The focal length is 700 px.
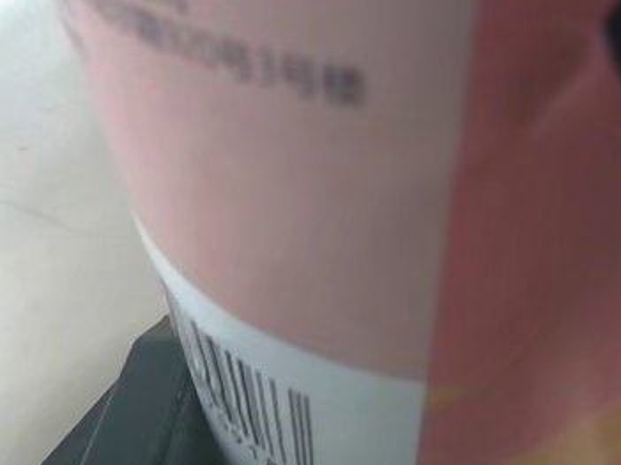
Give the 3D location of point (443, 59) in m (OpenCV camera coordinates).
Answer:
(0.007, -0.009, 0.038)

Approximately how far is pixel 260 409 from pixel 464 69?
31mm

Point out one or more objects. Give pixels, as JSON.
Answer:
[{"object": "tube", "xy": [407, 223]}]

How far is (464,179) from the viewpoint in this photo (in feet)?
0.14

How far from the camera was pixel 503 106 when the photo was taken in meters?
0.04

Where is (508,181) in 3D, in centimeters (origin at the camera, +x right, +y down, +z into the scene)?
(1.2, -0.3, 4.2)

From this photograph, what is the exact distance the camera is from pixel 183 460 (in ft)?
0.20

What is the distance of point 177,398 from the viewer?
6.4 centimetres

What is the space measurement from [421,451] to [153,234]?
26mm

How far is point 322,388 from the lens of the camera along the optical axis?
0.05 meters

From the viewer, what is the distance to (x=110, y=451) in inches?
2.38

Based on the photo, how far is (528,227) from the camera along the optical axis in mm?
44

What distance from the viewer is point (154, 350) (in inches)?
2.74
